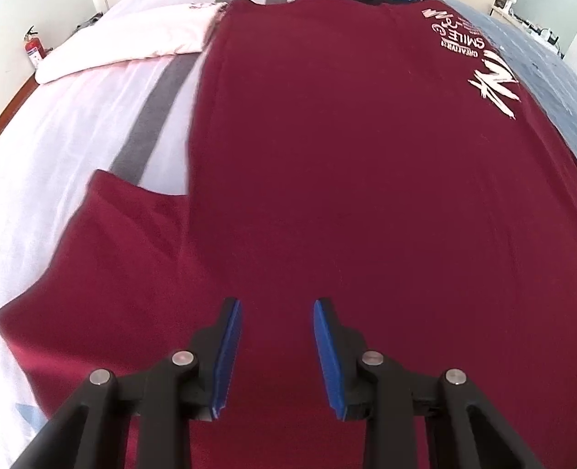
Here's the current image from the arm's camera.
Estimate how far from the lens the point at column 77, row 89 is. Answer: That's 0.273m.
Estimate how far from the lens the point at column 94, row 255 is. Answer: That's 0.176m.
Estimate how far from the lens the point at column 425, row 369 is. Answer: That's 0.155m.
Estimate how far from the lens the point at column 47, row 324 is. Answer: That's 0.146m.
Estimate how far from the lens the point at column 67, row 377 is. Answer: That's 0.134m.
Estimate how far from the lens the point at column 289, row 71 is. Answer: That's 0.268m.
